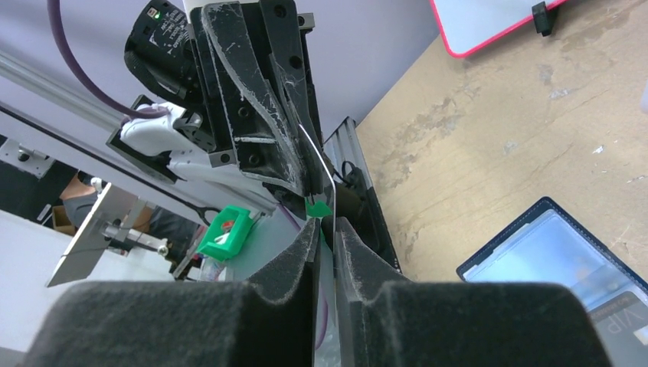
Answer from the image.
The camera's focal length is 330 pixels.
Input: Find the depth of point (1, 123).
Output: 80.3 centimetres.
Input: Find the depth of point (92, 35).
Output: 61.7 centimetres.
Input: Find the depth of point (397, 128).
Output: 56.3 centimetres.
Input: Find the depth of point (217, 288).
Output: 3.4 centimetres.
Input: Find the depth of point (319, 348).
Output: 42.7 centimetres.
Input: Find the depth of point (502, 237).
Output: 28.3 centimetres.
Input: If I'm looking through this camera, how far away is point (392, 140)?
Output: 55.7 centimetres.
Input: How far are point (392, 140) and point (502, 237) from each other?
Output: 30.1 centimetres.
